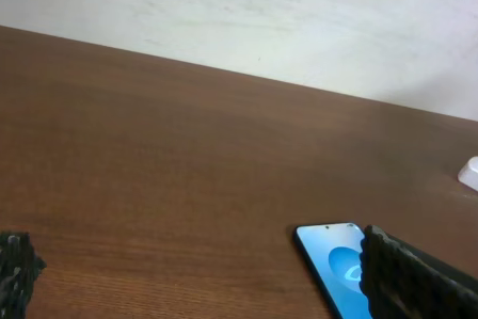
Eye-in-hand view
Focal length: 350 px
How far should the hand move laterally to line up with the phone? 4.6 inches right
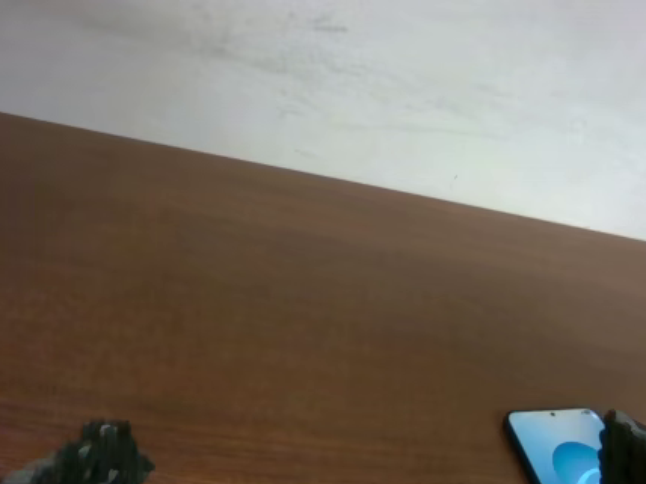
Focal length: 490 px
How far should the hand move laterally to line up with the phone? 4.8 inches right
